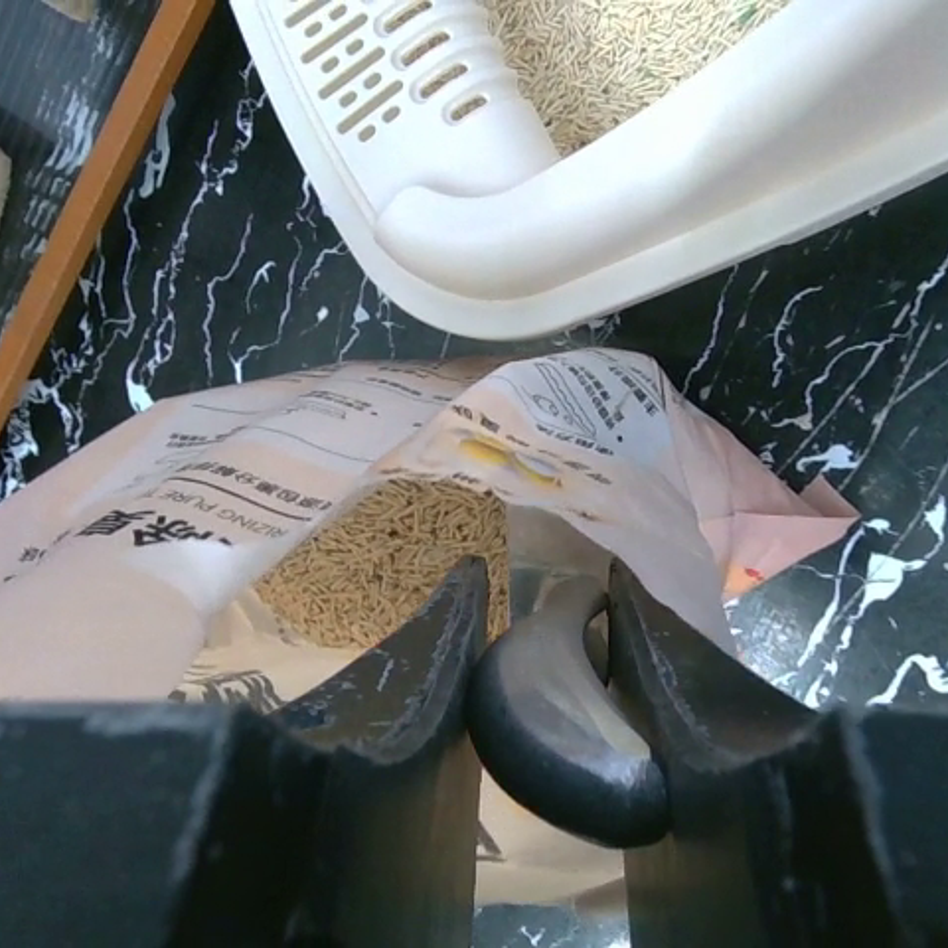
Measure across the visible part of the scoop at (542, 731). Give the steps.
Actual span ~ 1.8 cm
Opposite edges: (478, 753), (617, 707)
Span in pixels = sqrt((617 - 478)**2 + (753 - 707)**2) = 146 px
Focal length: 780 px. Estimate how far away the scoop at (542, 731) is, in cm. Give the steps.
Distance = focal length * actual span / span in pixels = 780 * 1.8 / 146 = 9.6 cm
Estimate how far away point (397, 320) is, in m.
0.349
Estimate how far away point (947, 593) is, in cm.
28.6
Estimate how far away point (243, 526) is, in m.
0.168
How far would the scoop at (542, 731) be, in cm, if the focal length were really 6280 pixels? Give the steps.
Distance = focal length * actual span / span in pixels = 6280 * 1.8 / 146 = 77.4 cm
